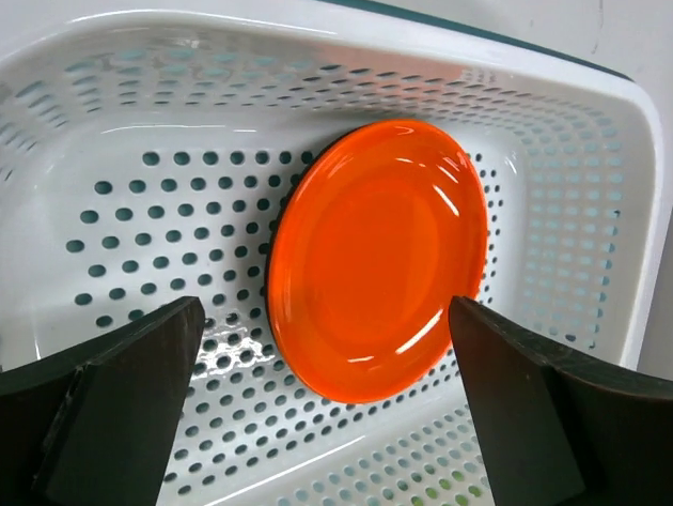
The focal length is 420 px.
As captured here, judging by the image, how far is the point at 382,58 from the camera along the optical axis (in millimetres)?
126

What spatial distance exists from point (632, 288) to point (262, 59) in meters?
0.275

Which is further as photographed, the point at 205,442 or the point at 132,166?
the point at 205,442

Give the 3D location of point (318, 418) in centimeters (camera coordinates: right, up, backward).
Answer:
(-1.1, -9.9, -24.9)

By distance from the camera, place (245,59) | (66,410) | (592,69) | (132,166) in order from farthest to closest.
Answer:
1. (592,69)
2. (132,166)
3. (245,59)
4. (66,410)

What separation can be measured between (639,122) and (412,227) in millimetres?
134

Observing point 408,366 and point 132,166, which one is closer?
point 132,166

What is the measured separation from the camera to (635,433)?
0.056 metres

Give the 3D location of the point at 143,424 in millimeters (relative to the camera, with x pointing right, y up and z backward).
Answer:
(-50, -44, -107)

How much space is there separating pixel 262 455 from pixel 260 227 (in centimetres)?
12.7

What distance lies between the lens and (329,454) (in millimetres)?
255

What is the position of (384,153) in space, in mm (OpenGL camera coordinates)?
(23, 48, -203)

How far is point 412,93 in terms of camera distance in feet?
0.562

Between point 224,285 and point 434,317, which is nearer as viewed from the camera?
point 224,285

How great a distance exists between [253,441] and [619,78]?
260mm

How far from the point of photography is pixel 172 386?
12.5 cm

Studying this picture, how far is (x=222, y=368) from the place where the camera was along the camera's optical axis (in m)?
0.203

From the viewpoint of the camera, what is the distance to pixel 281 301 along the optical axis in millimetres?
183

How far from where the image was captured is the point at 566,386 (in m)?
0.073

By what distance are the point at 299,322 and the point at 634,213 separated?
222 mm

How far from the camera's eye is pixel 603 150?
25.2 cm

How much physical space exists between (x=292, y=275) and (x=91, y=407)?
0.109 m

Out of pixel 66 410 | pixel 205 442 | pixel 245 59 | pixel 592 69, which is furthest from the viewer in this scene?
pixel 205 442
